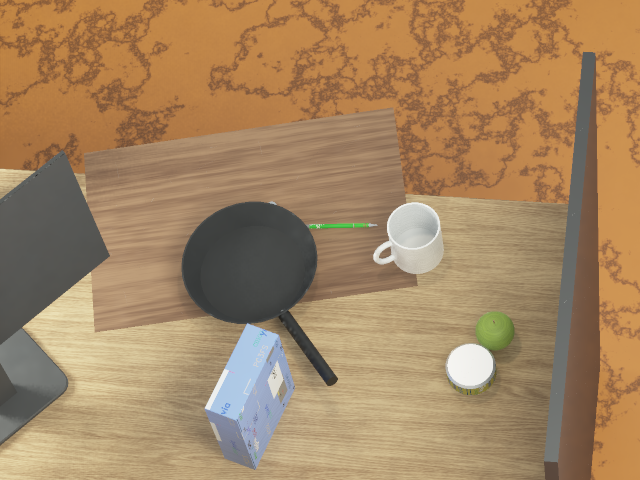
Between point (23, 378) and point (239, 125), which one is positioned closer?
point (23, 378)

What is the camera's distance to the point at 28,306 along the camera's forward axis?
377.3 cm

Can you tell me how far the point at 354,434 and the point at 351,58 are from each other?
1392 millimetres

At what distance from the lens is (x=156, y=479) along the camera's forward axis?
12.443 feet

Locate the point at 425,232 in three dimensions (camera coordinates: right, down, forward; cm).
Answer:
(18.6, -1.3, 394.6)

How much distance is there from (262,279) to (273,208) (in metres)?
0.13

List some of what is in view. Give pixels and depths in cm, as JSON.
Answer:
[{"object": "pan", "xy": [254, 269], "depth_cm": 395.1}, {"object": "mug", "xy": [413, 239], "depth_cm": 394.2}]

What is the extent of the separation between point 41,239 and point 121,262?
0.35 meters

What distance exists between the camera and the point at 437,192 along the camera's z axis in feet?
15.72

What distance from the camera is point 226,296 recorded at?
3.93 metres

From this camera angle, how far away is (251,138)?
4081mm

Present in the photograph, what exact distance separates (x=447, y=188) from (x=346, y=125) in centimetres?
76.3

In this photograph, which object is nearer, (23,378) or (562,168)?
(23,378)

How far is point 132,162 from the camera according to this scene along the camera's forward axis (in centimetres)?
408.7

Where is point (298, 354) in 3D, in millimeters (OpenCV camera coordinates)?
(-37, 197, 3870)

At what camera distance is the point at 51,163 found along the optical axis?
3529 millimetres

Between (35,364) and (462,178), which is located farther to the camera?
(462,178)

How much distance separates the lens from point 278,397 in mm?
3766
